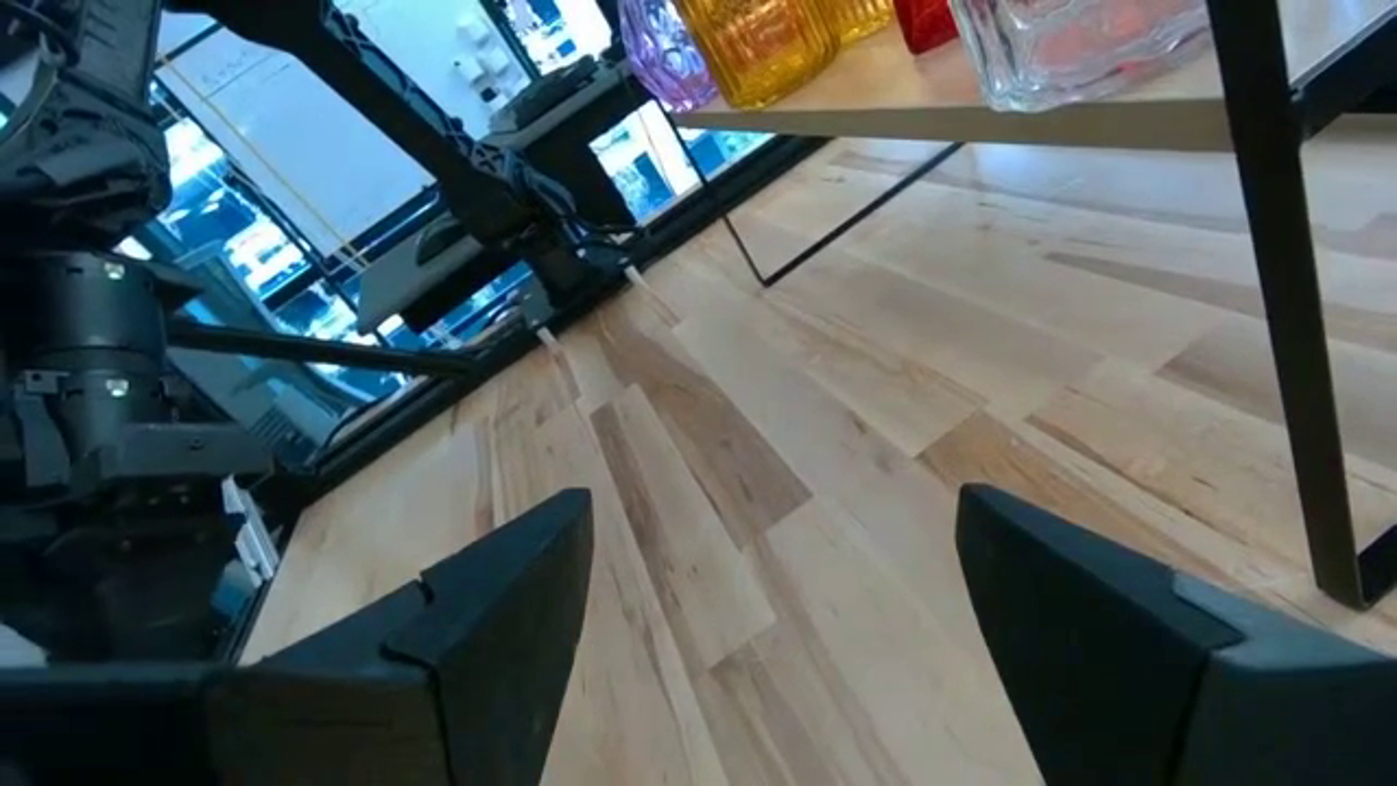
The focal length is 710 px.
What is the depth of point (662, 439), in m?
0.447
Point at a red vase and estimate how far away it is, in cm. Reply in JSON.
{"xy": [933, 36], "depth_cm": 25.4}
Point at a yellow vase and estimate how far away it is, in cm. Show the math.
Pixel: (769, 42)
Opposite edges: (701, 54), (834, 54)
Size in pixels = 834 − 701 = 133 px
Actual size ≈ 6.1 cm
Distance = focal length × actual size ÷ size in pixels = 710 × 6.1 ÷ 133 = 32.6 cm
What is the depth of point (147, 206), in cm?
34.3
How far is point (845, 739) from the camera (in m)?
0.233
